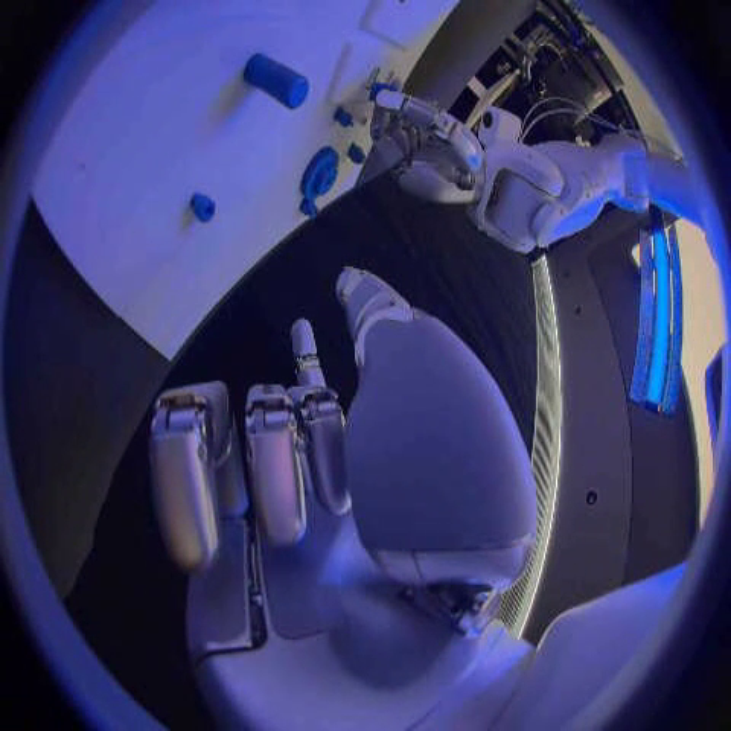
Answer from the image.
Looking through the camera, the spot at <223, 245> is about 0.158 m away.
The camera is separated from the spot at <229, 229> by 0.151 m.
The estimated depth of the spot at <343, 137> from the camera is 0.201 m.
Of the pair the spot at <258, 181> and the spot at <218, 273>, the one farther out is the spot at <218, 273>.
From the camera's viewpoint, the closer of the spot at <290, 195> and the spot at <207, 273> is the spot at <207, 273>.
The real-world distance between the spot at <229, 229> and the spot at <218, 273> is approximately 0.046 m.
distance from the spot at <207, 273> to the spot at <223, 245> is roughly 0.027 m
